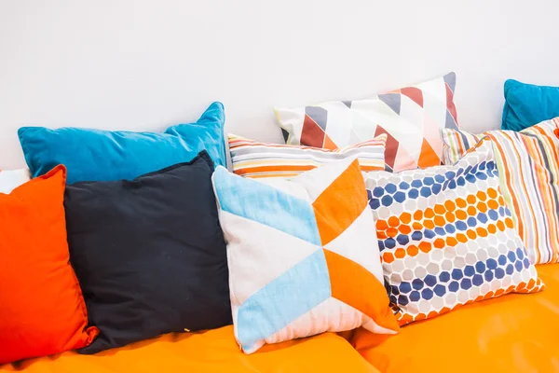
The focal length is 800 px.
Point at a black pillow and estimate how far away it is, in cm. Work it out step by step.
Location: (150, 254)
Edge pixels: (148, 173), (148, 338)
Size in the image = 338 - 173 = 165 px
Actual size ≈ 40.3 cm
Distance from the camera = focal length * actual size / size in the image = 800 * 40.3 / 165 = 195.4 cm
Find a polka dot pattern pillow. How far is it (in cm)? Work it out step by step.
Location: (447, 237)
Edge pixels: (406, 172), (484, 298)
Size in the image = sqrt((484 - 406)^2 + (298 - 172)^2) = 148 px
Actual size ≈ 40.2 cm
Distance from the camera = focal length * actual size / size in the image = 800 * 40.2 / 148 = 217.3 cm
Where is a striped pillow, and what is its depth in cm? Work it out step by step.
Location: (299, 157)
Edge pixels: (232, 158), (383, 155)
Size in the image = sqrt((383 - 232)^2 + (158 - 155)^2) = 151 px
Actual size ≈ 42.8 cm
Distance from the camera = focal length * actual size / size in the image = 800 * 42.8 / 151 = 226.8 cm
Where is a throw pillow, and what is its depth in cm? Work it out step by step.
Location: (122, 147)
Edge pixels: (25, 157), (223, 140)
Size in the image = sqrt((223 - 25)^2 + (157 - 140)^2) = 199 px
Actual size ≈ 52.1 cm
Distance from the camera = focal length * actual size / size in the image = 800 * 52.1 / 199 = 209.4 cm
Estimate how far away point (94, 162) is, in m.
2.073
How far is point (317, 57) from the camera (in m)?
2.467
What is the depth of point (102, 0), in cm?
217.4
